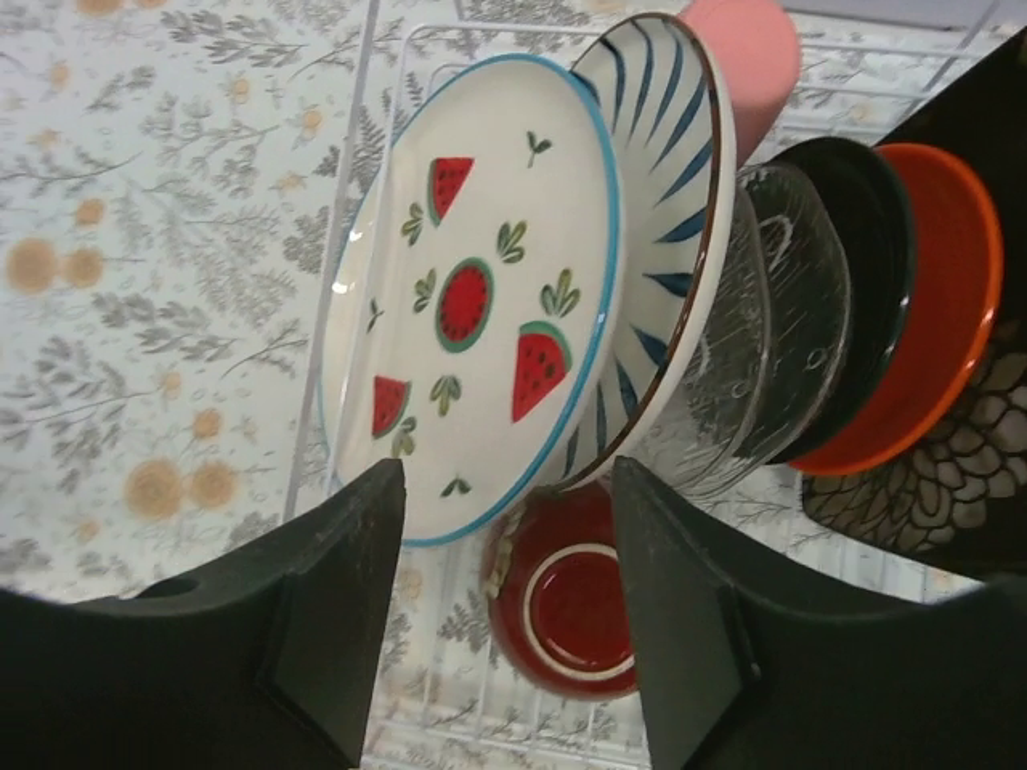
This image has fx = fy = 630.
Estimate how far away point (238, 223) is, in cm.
41.2
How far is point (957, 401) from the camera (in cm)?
25.2
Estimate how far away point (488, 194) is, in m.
0.266
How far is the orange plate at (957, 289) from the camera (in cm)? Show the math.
True span ~ 12.3 cm
Opposite edges: (872, 465), (956, 159)
Span in pixels = sqrt((956 - 872)**2 + (465 - 159)**2) = 317 px
Distance = focal length * true span / span in pixels = 630 * 12.3 / 317 = 24.4 cm
